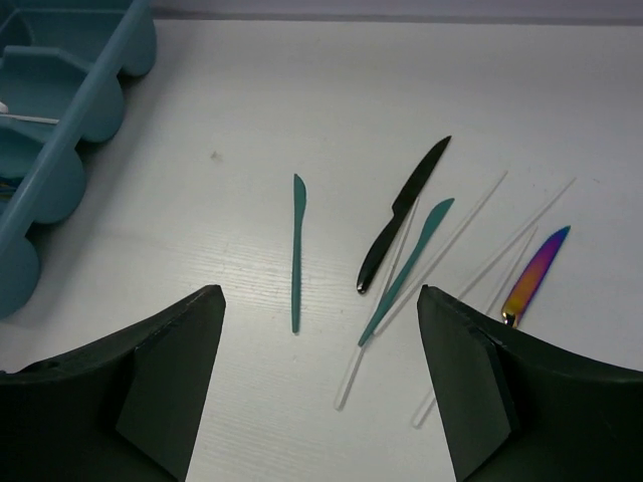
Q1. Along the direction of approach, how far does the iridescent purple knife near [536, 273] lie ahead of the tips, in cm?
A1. That'd be 14.1 cm.

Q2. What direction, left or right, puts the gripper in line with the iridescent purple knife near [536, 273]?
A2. The iridescent purple knife near [536, 273]? right.

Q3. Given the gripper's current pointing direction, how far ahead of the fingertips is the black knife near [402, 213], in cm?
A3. Approx. 21.8 cm.

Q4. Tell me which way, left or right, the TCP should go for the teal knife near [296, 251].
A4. The teal knife near [296, 251]? left.

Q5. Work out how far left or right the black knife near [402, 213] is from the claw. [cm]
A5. Best guess: 8.9 cm right.

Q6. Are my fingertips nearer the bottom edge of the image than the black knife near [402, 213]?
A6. Yes.

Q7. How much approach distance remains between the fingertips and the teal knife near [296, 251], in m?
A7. I'd say 0.186 m.

